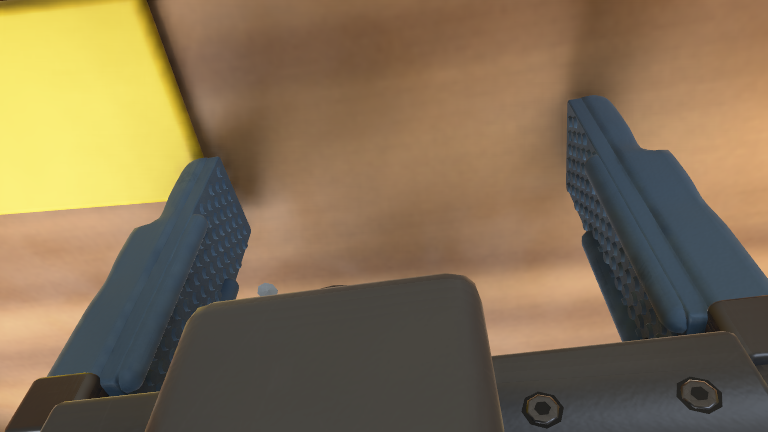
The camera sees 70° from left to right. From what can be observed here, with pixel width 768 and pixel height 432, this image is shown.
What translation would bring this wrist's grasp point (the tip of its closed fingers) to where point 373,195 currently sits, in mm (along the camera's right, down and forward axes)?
(-7, 7, 14)

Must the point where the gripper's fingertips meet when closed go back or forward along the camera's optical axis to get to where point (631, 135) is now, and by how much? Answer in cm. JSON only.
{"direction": "back", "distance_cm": 3.2}

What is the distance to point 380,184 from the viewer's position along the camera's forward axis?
0.169 meters

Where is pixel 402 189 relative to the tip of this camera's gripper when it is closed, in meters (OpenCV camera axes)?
(0.002, 0.005, 0.012)

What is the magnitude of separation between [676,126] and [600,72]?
0.029 metres

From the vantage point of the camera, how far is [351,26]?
139 millimetres

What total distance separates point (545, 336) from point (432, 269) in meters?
0.056

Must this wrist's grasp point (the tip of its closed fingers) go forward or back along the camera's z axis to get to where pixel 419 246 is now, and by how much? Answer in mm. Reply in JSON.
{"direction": "forward", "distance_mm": 26}

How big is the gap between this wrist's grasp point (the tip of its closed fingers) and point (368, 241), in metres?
0.034

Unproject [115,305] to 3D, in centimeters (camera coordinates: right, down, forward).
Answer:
(-5.4, 1.8, 11.0)

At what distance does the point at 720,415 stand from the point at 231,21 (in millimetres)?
130

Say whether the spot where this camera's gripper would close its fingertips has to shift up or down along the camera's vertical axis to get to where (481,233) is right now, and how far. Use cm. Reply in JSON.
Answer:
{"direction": "down", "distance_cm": 1.9}

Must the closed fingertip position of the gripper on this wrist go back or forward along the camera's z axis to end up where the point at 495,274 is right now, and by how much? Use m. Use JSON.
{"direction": "forward", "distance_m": 0.033}

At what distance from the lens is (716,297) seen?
85mm

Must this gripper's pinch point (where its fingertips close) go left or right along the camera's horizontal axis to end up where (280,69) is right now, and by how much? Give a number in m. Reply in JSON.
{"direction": "left", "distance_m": 0.031}

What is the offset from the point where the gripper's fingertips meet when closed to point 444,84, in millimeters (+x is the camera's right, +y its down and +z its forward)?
(13, -22, -10)

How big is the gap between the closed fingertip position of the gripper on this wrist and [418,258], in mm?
41

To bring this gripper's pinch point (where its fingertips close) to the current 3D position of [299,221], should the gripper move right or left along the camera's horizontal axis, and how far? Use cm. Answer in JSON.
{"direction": "left", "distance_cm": 3.1}

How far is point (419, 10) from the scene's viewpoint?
13.6 cm

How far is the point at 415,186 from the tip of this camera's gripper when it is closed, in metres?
0.013
